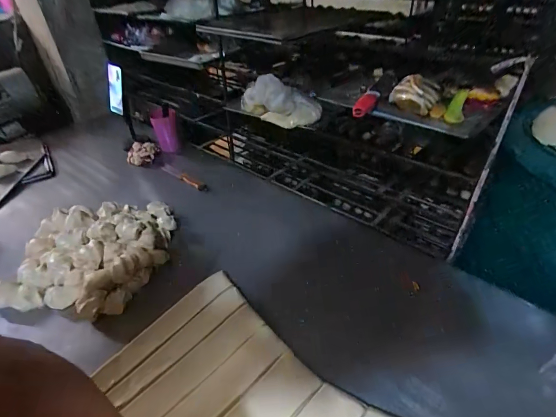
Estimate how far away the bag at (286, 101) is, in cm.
89.8
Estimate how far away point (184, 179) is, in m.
1.058
